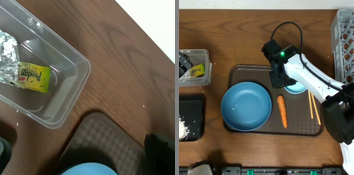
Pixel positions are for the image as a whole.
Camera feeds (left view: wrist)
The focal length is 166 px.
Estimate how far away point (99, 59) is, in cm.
42.4
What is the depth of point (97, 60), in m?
0.420
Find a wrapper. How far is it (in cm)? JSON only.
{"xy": [1, 60], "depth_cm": 29.8}
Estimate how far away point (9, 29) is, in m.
0.318
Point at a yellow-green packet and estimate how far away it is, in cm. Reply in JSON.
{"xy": [31, 75], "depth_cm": 33.0}
